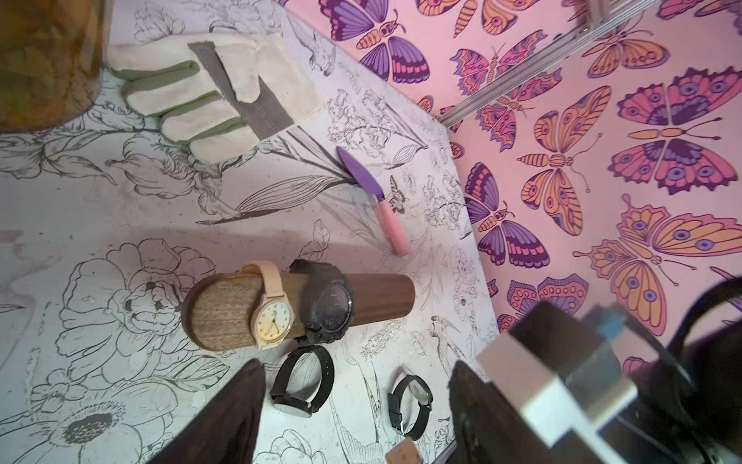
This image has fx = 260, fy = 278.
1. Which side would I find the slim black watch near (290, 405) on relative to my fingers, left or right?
left
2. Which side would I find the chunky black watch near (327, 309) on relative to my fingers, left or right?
left
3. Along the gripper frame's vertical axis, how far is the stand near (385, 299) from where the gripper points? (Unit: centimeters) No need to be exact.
12 centimeters down
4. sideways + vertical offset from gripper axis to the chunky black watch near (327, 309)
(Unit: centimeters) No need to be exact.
3 centimeters to the left, 7 centimeters down
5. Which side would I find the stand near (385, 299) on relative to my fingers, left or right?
right
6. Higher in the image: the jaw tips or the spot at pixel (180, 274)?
the spot at pixel (180, 274)
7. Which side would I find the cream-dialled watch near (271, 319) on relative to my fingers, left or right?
left
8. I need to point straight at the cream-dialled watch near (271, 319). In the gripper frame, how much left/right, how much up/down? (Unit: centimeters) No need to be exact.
7 centimeters to the left, 6 centimeters down
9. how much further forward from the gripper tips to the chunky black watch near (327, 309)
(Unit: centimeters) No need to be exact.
11 centimeters
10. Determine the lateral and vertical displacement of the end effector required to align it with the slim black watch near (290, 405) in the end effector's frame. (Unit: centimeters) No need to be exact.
6 centimeters to the left, 16 centimeters down
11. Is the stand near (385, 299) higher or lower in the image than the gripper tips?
higher
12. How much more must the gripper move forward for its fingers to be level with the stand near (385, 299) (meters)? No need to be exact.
0.17 meters
